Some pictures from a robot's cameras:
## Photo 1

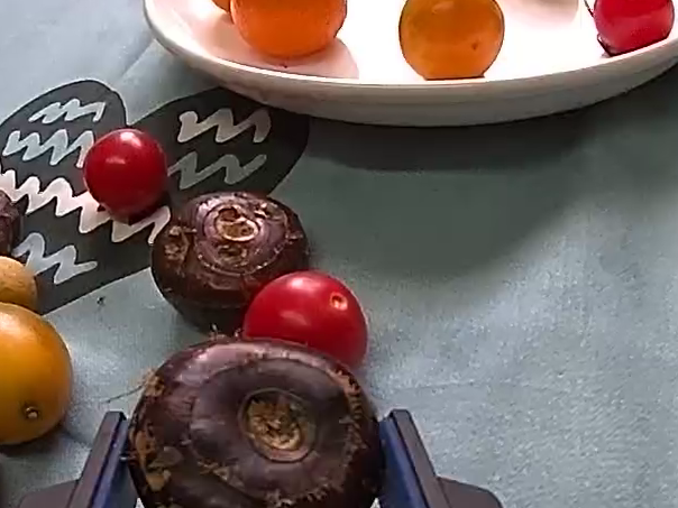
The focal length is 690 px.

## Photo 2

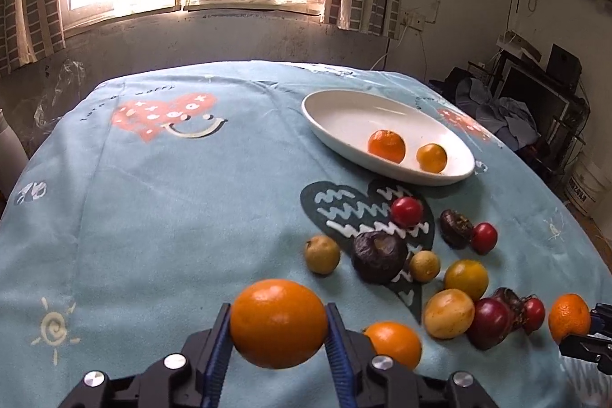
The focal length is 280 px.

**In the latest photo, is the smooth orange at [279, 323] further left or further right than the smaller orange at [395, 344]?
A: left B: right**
A

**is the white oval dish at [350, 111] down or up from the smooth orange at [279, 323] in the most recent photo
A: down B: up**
B

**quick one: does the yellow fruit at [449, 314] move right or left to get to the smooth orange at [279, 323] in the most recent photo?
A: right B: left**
B

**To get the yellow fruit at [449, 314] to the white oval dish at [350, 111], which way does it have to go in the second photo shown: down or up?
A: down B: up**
B

